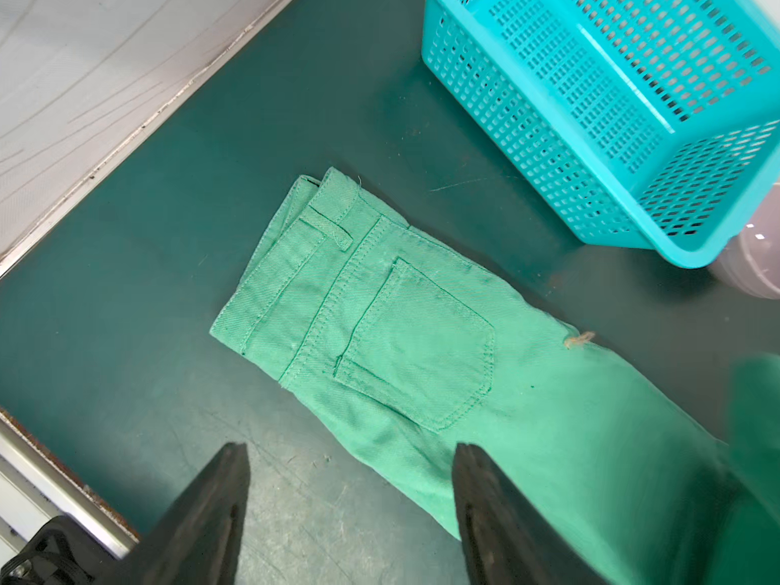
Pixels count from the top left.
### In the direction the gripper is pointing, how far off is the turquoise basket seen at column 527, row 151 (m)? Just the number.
0.287

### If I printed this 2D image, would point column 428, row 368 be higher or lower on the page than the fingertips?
higher

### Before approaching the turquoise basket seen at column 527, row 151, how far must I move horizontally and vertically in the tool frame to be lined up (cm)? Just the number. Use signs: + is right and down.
(17.1, -4.0)

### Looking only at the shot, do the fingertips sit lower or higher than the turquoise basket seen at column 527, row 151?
lower

